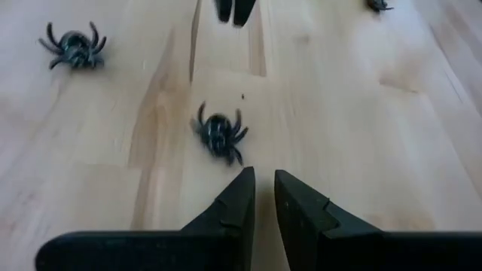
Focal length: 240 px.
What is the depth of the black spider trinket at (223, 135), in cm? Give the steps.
Real span ≈ 2.3 cm
Edges: (193, 129), (241, 139)
Apparent span = √((241 − 193)² + (139 − 129)²) = 49 px
Depth = focal length × real span / apparent span = 240 × 2.3 / 49 = 11.3 cm
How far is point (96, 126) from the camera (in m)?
0.104
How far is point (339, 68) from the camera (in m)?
0.168
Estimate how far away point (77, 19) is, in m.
0.128
